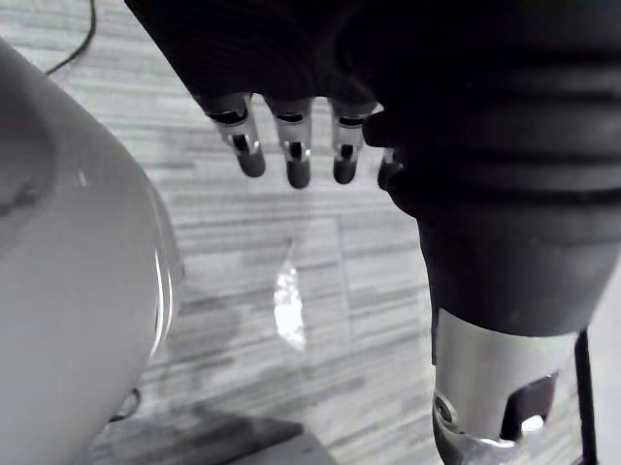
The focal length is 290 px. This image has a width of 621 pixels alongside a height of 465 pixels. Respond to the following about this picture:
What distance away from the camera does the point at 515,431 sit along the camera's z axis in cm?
7.9

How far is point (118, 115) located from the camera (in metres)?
0.532

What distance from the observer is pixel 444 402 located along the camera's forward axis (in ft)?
0.287

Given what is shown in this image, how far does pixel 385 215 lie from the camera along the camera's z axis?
0.817m

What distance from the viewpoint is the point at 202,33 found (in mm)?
70

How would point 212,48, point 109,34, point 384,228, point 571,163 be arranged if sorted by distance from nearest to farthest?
1. point 571,163
2. point 212,48
3. point 109,34
4. point 384,228

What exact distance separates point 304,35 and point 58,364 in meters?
0.134

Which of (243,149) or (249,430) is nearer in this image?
(243,149)

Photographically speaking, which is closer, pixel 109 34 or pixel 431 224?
pixel 431 224

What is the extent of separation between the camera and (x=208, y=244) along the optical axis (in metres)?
0.585

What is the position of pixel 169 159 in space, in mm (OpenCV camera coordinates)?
(-288, -159, 567)

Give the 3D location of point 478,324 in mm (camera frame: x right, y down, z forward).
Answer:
(36, 19, 66)

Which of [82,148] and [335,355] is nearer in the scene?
[82,148]

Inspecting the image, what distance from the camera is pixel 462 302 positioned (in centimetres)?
6.7

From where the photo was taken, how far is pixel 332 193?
0.741 metres

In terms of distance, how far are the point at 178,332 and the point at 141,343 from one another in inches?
17.73

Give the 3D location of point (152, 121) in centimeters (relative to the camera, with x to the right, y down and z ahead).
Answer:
(-31.5, -22.8, 55.8)

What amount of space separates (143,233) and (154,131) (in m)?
0.508

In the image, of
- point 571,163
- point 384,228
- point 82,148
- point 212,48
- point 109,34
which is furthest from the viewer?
point 384,228

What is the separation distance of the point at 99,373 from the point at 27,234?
0.063 metres

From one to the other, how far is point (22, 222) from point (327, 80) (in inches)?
4.44

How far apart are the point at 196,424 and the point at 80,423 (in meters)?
0.517

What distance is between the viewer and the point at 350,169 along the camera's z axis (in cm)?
19.1
